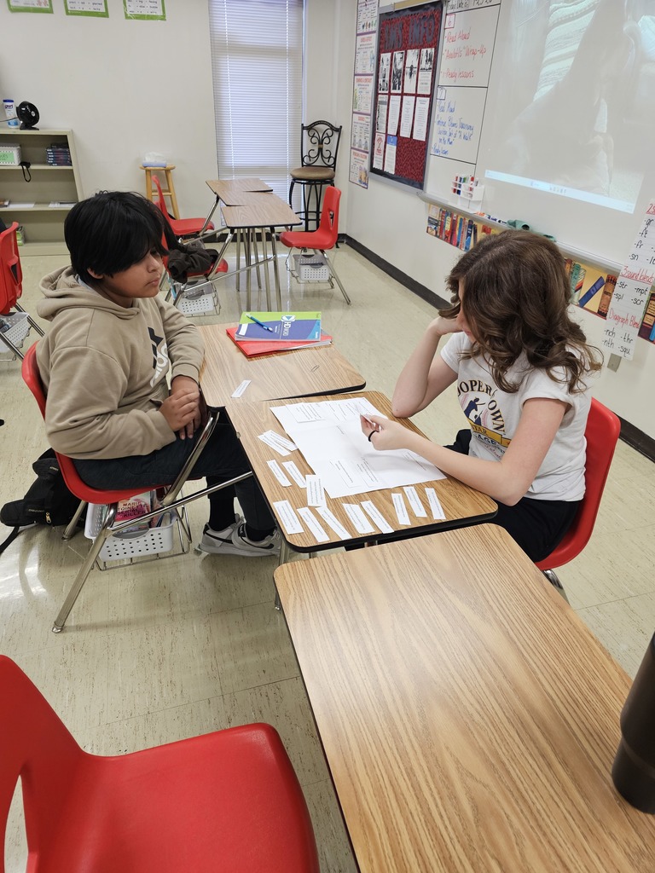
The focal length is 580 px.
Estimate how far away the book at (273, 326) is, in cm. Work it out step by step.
Endpoints: (238, 326), (321, 326)
True size: about 28.9 cm
Size in the image = 321 - 238 = 83 px
Depth = focal length * true size / size in the image = 580 * 28.9 / 83 = 202.0 cm
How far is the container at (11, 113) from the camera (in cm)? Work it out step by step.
Endpoints: (8, 99), (13, 128)
True size: about 26.1 cm
Size in the image = sqrt((13 - 8)^2 + (128 - 99)^2) = 29 px
Depth = focal length * true size / size in the image = 580 * 26.1 / 29 = 522.0 cm
